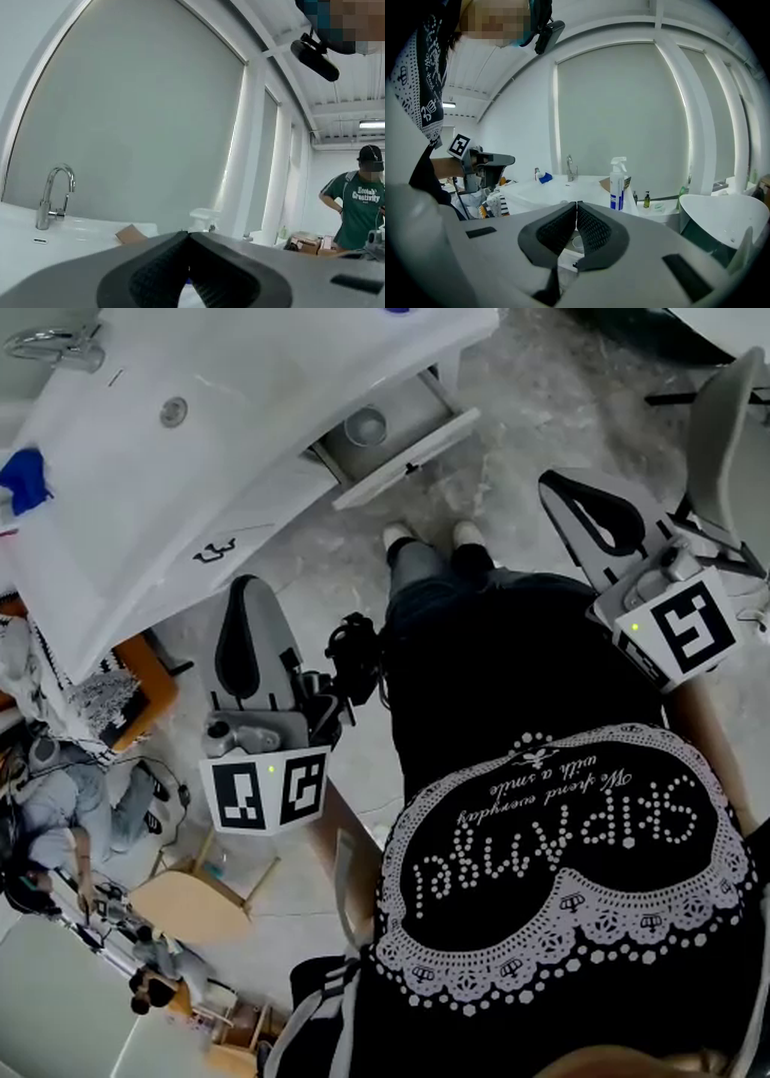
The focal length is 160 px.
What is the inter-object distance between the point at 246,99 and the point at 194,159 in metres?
0.93

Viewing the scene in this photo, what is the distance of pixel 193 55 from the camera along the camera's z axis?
1.22 m

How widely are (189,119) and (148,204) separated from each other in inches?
26.82

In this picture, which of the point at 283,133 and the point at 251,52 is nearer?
the point at 251,52

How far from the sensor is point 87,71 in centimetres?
71.3

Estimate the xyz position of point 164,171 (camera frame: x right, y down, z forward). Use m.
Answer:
(-0.186, 0.118, 1.064)

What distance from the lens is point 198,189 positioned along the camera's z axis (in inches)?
50.21

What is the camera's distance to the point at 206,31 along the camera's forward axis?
4.371 ft

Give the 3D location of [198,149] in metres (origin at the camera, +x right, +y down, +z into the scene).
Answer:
(0.051, -0.039, 1.274)

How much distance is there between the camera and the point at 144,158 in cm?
96.5

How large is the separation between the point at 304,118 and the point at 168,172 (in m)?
3.21

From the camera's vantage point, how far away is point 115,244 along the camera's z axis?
1.779 feet

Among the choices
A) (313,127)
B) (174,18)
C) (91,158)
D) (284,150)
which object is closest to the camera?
(91,158)

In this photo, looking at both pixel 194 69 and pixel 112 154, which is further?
pixel 194 69

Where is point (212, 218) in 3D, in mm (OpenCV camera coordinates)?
(59, 190, 445)

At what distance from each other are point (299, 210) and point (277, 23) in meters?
3.14

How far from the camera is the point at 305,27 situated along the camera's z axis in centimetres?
133.1

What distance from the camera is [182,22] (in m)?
1.14

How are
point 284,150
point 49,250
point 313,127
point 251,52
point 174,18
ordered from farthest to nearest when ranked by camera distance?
point 313,127, point 284,150, point 251,52, point 174,18, point 49,250

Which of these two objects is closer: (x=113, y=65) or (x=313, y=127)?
(x=113, y=65)

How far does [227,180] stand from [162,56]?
1.20 metres

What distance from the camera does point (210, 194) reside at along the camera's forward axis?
137.9 cm

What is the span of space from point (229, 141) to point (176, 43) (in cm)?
99.4
